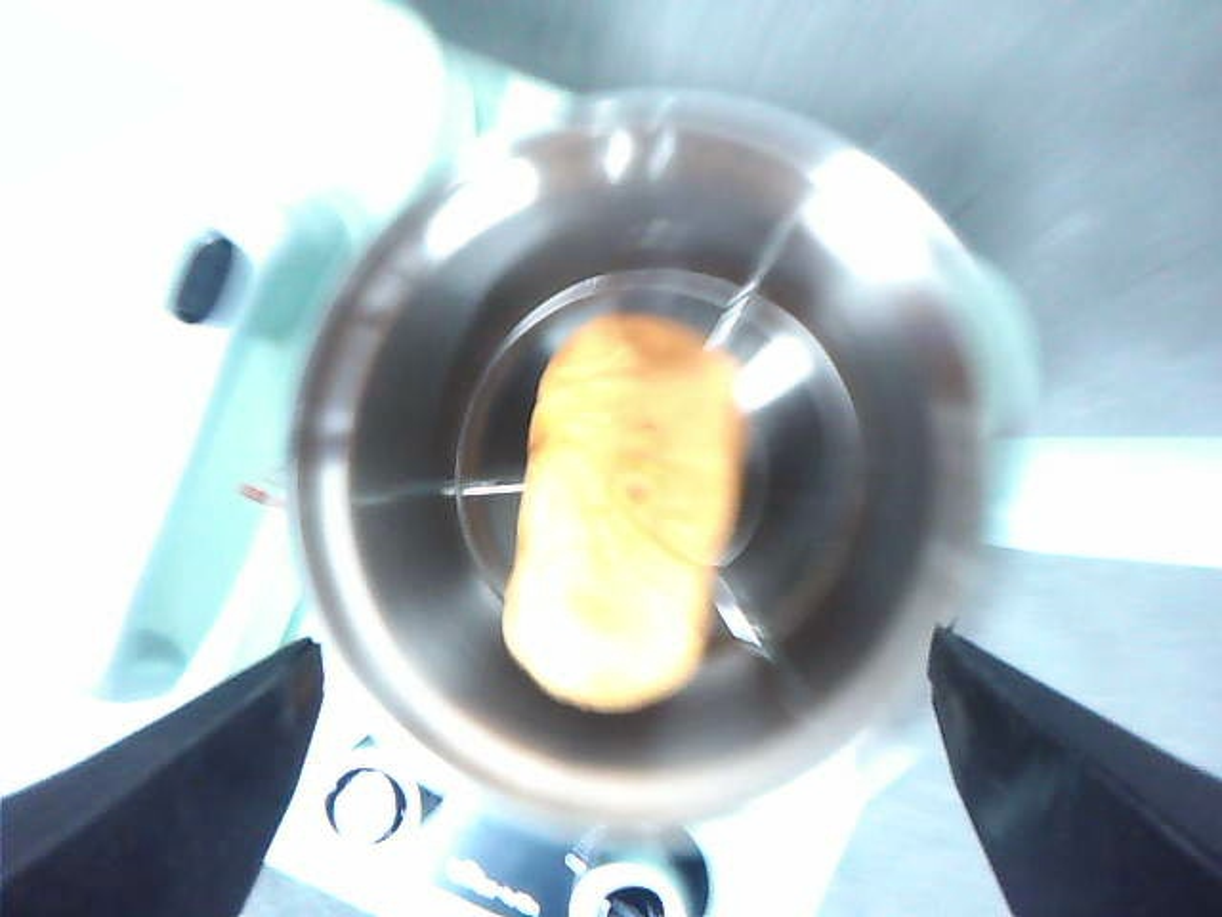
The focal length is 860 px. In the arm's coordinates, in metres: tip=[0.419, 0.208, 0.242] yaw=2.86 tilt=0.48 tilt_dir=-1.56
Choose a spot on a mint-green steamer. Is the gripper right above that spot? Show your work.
Mint-green steamer: at (380, 478)
Where the gripper would land: (673, 617)
Offset right in the picture ≈ -0.072 m
Offset up in the picture ≈ 0.031 m
Picture right, in the arm's axes = (cos(yaw), sin(yaw)) = (cos(2.86), sin(2.86)) = (-0.961, 0.278)
Picture up, in the arm's axes = (-sin(yaw), cos(yaw)) = (-0.278, -0.961)
Move = offset right * picture right + offset up * picture up = -0.072 * (-0.961, 0.278) + 0.031 * (-0.278, -0.961) = (0.061, -0.050) m
Target = tip + move = (0.419, 0.208) + (0.061, -0.050) = (0.480, 0.158) m
Distance to move = sqrt(0.061^2 + (-0.050)^2) = 0.079 m
Lined up (within 0.02 m)? 0.079 >= 0.02, so no
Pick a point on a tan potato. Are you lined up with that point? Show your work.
Tan potato: at (623, 507)
Where the gripper would land: (673, 617)
Offset right in the picture ≈ -0.012 m
Offset up in the picture ≈ 0.025 m
Picture right, in the arm's axes = (cos(yaw), sin(yaw)) = (cos(2.86), sin(2.86)) = (-0.961, 0.278)
Picture up, in the arm's axes = (-sin(yaw), cos(yaw)) = (-0.278, -0.961)
Move = offset right * picture right + offset up * picture up = -0.012 * (-0.961, 0.278) + 0.025 * (-0.278, -0.961) = (0.005, -0.027) m
Target = tip + move = (0.419, 0.208) + (0.005, -0.027) = (0.424, 0.181) m
Distance to move = sqrt(0.005^2 + (-0.027)^2) = 0.027 m
Lined up (within 0.02 m)? 0.027 >= 0.02, so no
